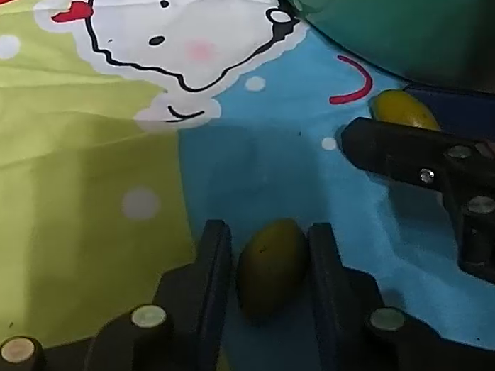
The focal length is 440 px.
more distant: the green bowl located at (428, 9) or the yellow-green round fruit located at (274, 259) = green bowl
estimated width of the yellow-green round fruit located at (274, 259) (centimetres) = 2.4
